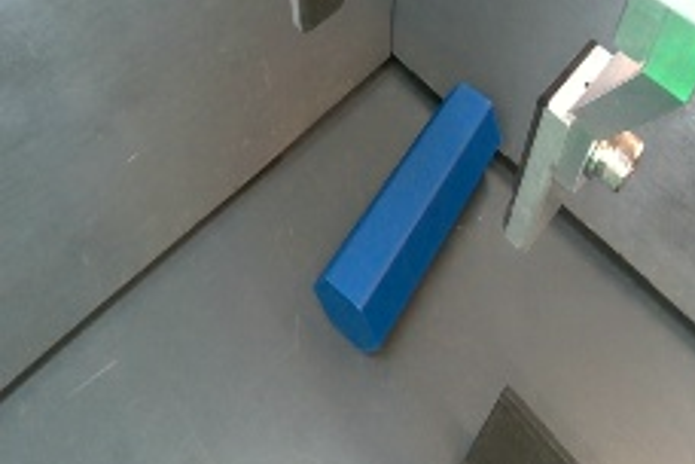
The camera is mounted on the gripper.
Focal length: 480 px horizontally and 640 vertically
Planning a pinch grasp on the blue bar at (409, 218): how wide is it? (in cm) Leave out the unit. -> 4.8
